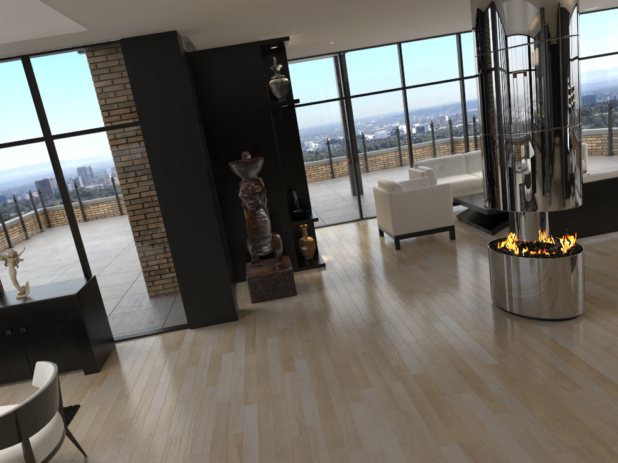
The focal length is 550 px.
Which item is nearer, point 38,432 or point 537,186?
point 38,432

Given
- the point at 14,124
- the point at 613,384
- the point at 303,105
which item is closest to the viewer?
the point at 613,384

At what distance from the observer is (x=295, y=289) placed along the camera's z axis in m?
6.05

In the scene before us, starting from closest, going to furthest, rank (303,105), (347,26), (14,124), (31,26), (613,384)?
(613,384)
(31,26)
(14,124)
(347,26)
(303,105)

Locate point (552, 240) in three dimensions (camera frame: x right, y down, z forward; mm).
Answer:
(2026, 80, 4605)

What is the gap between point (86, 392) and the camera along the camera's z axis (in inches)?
175

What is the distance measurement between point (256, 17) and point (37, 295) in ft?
10.2

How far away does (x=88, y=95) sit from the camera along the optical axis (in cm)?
515

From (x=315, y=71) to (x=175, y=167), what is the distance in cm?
460

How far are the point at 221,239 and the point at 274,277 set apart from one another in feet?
2.73

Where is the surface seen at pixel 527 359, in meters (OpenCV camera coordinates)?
(1.52, 0.89, 3.79)

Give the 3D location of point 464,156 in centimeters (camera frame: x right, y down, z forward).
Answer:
(259, -124, 934)

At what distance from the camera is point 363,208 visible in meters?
9.67

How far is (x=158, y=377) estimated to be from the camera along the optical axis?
449cm

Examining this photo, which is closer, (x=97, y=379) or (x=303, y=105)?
(x=97, y=379)

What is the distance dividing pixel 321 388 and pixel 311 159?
237 inches

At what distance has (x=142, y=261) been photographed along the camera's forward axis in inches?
215

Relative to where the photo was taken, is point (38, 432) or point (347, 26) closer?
point (38, 432)

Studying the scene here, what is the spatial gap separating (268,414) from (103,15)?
2989 millimetres

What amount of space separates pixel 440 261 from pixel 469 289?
1098 millimetres

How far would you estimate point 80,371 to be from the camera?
4905mm

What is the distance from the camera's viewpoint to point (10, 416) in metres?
2.75

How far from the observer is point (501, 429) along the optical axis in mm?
3034
